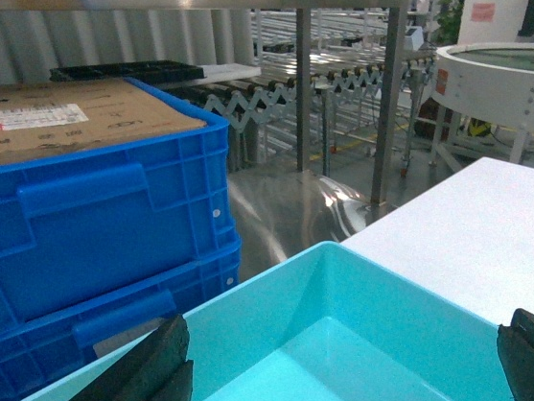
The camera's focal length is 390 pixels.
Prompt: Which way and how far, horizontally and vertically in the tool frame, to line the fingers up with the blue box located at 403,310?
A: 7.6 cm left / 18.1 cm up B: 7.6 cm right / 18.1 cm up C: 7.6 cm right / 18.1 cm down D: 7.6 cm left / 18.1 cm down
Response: C

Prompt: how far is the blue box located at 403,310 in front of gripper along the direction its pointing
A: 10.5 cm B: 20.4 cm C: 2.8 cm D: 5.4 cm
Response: B

